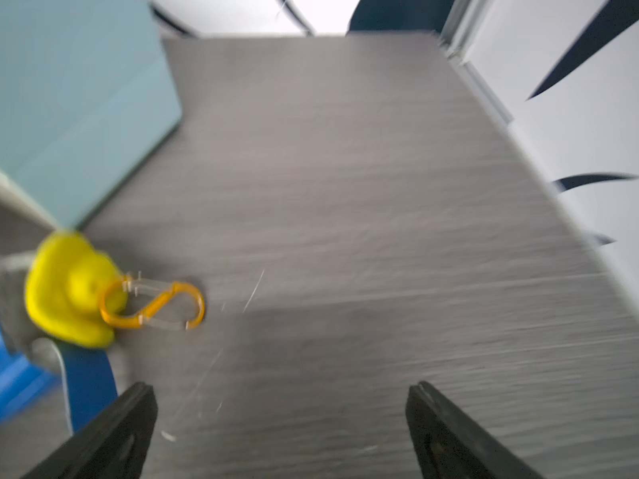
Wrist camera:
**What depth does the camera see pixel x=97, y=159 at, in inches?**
6.4 in

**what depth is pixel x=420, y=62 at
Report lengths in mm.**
352 mm

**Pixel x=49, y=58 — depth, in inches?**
4.9 in

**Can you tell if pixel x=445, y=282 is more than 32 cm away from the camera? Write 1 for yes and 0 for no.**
0

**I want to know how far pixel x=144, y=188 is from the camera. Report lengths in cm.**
18.9 cm

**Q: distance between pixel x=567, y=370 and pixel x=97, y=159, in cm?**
30.7 cm

